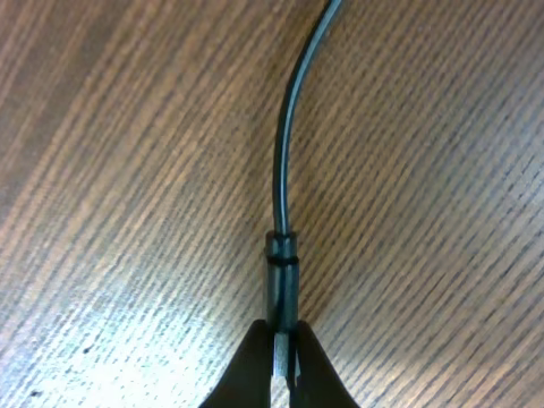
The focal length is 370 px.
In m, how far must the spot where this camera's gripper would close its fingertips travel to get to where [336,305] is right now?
0.017

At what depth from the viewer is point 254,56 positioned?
0.088m

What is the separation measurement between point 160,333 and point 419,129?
8.6cm

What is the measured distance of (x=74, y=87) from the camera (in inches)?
3.72

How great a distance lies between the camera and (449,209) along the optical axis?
0.088m

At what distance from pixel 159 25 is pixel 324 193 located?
0.057m

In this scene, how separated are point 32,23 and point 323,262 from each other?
0.312 feet

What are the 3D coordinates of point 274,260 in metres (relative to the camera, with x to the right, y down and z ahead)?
(0.001, 0.014, 0.090)

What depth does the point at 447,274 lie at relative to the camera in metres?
0.091

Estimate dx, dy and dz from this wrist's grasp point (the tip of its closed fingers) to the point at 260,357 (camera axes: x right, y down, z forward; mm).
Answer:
(-5, -5, -23)

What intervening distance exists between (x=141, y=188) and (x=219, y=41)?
4.2 centimetres

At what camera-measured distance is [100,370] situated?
4.19 inches

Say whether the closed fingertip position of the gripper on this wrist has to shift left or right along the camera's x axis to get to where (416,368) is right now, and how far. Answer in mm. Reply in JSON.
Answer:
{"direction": "right", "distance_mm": 36}

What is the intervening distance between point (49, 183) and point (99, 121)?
0.022 m

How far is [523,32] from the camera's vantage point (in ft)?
0.264

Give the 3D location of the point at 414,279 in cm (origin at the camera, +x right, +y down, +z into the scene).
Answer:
(3.6, 1.9, 9.2)

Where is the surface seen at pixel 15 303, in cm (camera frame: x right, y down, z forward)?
(-7.3, 2.8, 10.6)

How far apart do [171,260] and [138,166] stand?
0.085 ft

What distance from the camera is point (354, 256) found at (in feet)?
0.304

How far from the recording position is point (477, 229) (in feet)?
0.290

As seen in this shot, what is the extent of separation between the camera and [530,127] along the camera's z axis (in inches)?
3.29
